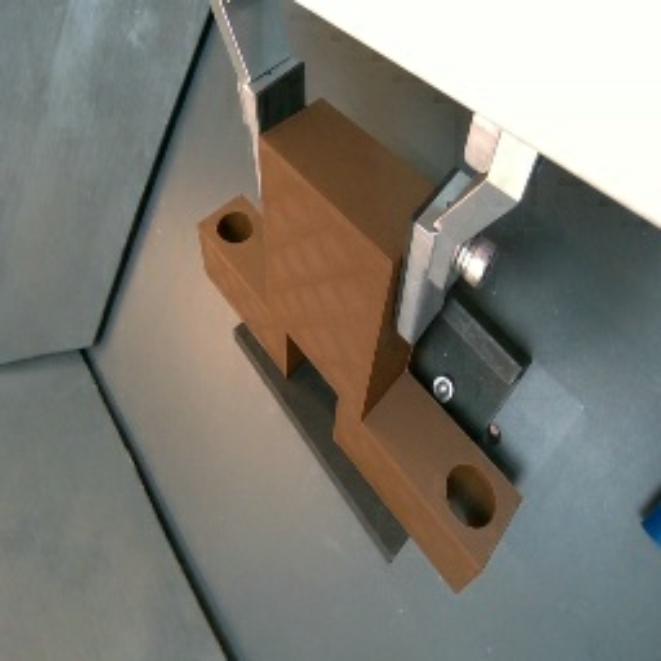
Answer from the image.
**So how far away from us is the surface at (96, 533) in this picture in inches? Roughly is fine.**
12 inches

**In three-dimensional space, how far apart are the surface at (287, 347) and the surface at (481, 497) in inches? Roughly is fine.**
4 inches

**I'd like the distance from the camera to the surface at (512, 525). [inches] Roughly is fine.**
7 inches

